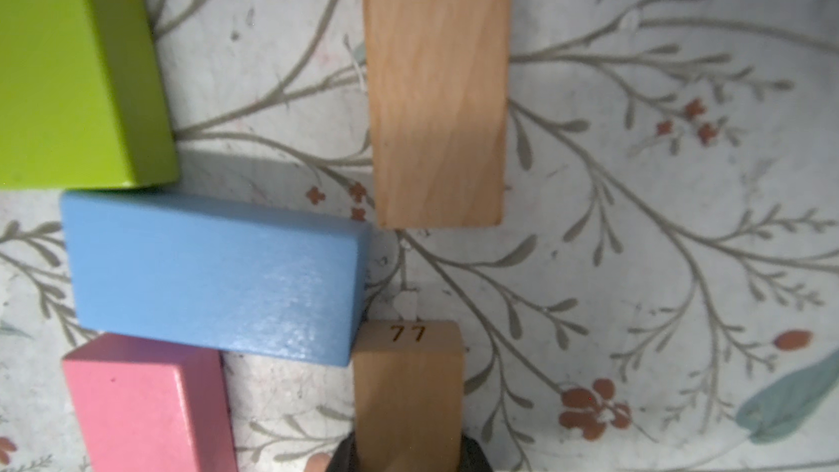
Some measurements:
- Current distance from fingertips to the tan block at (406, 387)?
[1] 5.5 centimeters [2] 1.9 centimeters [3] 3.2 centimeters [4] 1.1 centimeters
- [3] 3.2 centimeters
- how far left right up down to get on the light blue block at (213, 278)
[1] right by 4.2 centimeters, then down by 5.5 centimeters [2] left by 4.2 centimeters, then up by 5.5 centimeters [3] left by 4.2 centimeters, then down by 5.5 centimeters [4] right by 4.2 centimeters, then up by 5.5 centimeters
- [2] left by 4.2 centimeters, then up by 5.5 centimeters
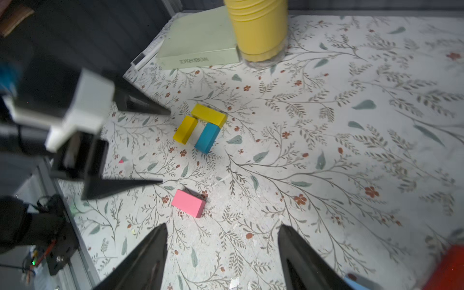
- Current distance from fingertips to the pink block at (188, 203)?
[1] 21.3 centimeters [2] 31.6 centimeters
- [1] 21.3 centimeters
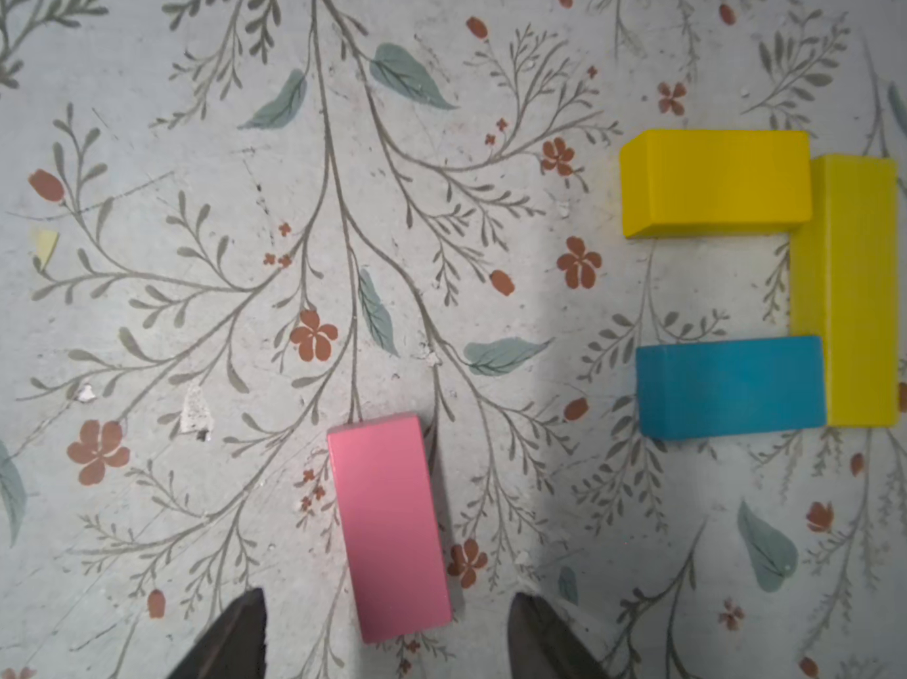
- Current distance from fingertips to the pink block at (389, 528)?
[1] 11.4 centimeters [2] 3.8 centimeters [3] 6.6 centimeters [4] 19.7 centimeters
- [2] 3.8 centimeters
